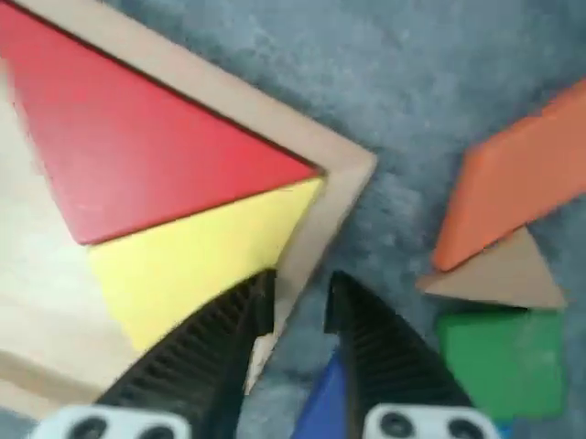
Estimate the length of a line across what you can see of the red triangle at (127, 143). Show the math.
Actual size ≈ 4.8 cm
Endpoints: (76, 240), (158, 87)
Apparent size = √((158 − 76)² + (240 − 87)²) = 174 px
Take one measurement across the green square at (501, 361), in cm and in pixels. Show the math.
Actual size ≈ 3.6 cm
Endpoints: (499, 311), (505, 421)
Apparent size = √((505 − 499)² + (421 − 311)²) = 110 px
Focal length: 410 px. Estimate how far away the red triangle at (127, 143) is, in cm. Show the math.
Distance = focal length × actual size ÷ apparent size = 410 × 4.8 ÷ 174 = 11.3 cm
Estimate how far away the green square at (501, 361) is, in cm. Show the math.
Distance = focal length × actual size ÷ apparent size = 410 × 3.6 ÷ 110 = 13.4 cm
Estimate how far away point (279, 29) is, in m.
0.109
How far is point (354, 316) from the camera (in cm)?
10.5
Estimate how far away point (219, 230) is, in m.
0.115
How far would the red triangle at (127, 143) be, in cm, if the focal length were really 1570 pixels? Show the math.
Distance = focal length × actual size ÷ apparent size = 1570 × 4.8 ÷ 174 = 43.3 cm
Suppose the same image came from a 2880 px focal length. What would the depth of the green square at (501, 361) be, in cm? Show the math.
Distance = focal length × actual size ÷ apparent size = 2880 × 3.6 ÷ 110 = 94.3 cm
